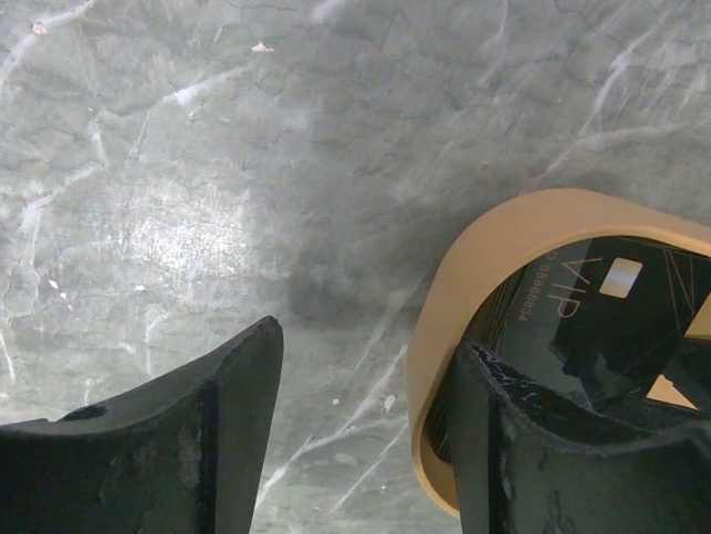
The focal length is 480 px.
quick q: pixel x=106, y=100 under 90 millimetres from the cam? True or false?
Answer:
False.
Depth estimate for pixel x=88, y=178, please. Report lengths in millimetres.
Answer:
143 millimetres.
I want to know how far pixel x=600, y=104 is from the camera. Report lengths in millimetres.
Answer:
135 millimetres.
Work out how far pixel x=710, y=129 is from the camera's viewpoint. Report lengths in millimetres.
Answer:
138 millimetres.
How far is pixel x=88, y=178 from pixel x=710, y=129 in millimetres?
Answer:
186 millimetres.
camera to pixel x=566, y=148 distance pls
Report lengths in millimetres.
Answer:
141 millimetres.
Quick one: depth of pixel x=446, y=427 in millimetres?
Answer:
143 millimetres.
